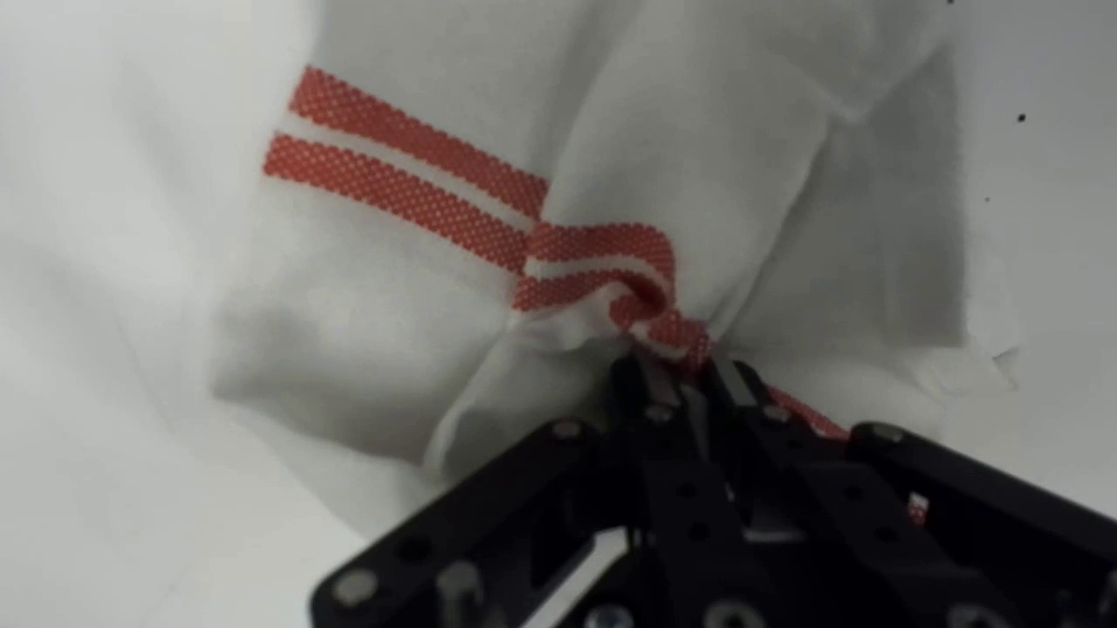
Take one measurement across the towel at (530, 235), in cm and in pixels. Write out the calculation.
True size ≈ 17.6 cm
Endpoints: (216, 288), (957, 165)
Size in the image = √((957 - 216)² + (288 - 165)²) = 751 px
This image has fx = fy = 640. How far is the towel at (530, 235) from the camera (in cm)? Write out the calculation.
Depth = focal length × true size / size in the image = 640 × 17.6 / 751 = 15.0 cm
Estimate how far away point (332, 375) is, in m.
0.16
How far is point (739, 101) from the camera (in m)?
0.14
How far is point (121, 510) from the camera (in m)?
0.17
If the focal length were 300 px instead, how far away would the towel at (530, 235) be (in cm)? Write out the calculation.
Depth = focal length × true size / size in the image = 300 × 17.6 / 751 = 7.0 cm
